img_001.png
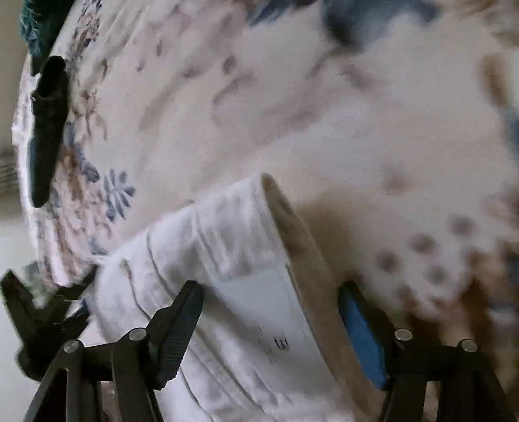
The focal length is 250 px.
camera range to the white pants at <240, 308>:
11 cm
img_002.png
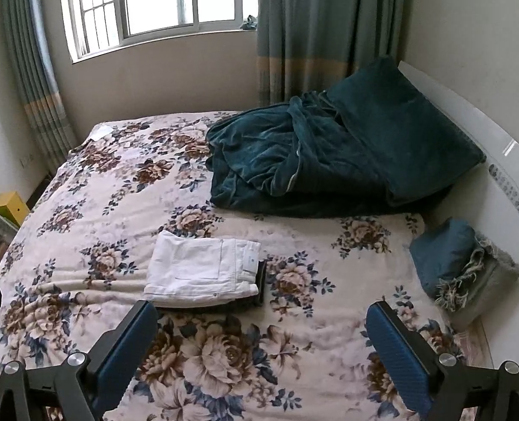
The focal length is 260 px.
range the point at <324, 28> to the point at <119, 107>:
145 cm
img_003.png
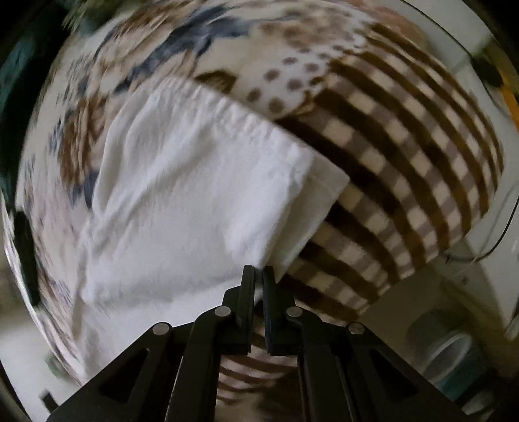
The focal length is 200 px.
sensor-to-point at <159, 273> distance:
12 cm
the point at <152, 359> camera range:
5 cm
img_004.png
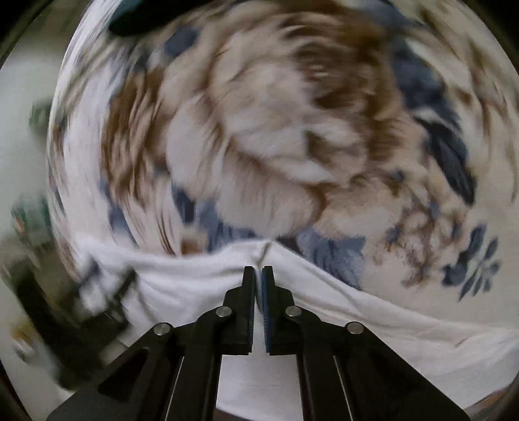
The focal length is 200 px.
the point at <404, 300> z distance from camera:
8 cm
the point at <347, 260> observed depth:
9 cm
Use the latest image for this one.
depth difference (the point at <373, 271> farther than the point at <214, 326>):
2 cm
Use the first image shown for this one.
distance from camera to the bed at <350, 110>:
10 cm
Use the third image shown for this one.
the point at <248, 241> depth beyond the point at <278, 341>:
4 cm
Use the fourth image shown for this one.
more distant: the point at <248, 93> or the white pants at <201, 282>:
the white pants at <201, 282>
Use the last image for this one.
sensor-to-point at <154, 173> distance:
12 cm
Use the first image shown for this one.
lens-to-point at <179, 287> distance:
12 cm
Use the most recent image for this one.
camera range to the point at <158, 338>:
6 cm
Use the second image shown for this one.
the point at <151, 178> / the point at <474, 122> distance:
136 cm
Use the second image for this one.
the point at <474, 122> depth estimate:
77 cm
